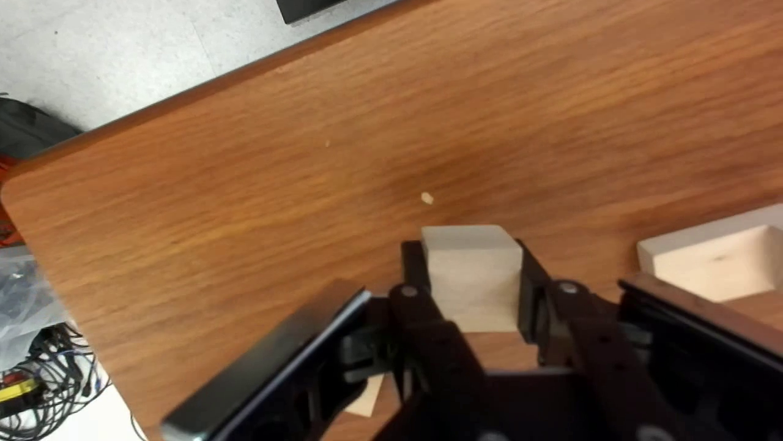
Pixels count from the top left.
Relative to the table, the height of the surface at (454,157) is 0 mm.
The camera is 186 mm above the table.
